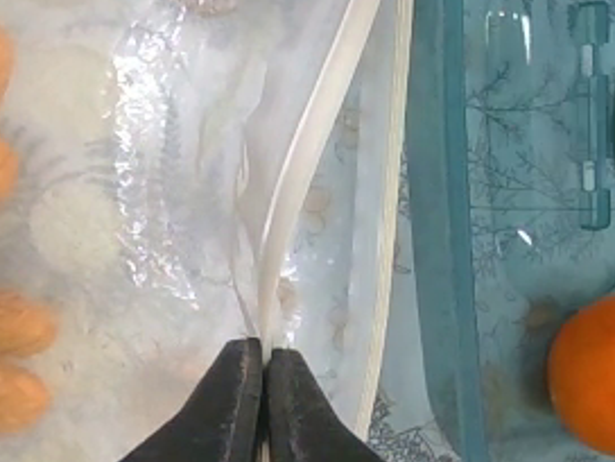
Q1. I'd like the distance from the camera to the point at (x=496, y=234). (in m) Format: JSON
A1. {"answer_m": 0.408}

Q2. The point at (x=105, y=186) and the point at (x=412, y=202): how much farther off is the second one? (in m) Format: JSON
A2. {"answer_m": 0.079}

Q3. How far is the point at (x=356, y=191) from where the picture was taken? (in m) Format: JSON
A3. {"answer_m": 0.373}

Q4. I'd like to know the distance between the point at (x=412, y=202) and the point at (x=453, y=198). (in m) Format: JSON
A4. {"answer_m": 0.020}

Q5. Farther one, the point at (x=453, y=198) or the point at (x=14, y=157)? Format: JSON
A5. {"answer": "point at (x=453, y=198)"}

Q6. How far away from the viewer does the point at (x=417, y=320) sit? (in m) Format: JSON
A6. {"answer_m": 0.394}

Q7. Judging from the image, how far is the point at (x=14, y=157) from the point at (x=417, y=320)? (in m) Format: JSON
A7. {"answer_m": 0.192}

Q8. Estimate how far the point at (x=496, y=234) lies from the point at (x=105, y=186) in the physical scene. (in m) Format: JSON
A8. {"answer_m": 0.187}

